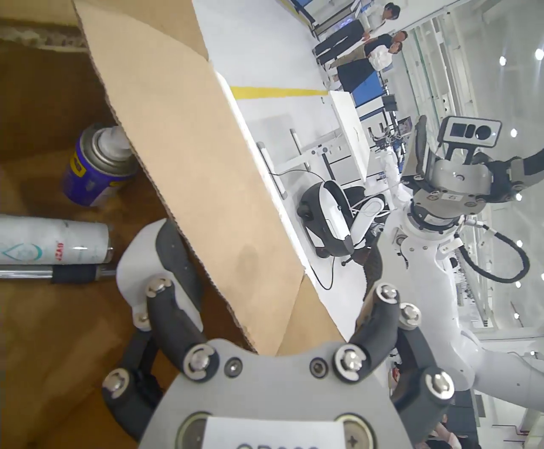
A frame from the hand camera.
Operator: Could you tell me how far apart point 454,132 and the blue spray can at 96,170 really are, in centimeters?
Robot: Approximately 39.5 cm.
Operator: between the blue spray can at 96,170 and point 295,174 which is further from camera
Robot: Point 295,174 is further away.
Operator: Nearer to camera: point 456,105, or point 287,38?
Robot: I'd say point 287,38.
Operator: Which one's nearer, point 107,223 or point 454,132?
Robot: Point 107,223 is closest.
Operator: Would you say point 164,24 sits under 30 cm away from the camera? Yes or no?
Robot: Yes.
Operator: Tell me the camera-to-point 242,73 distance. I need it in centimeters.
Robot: Estimated at 170.2 cm.
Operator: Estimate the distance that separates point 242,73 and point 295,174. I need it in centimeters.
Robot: Roughly 98.7 cm.
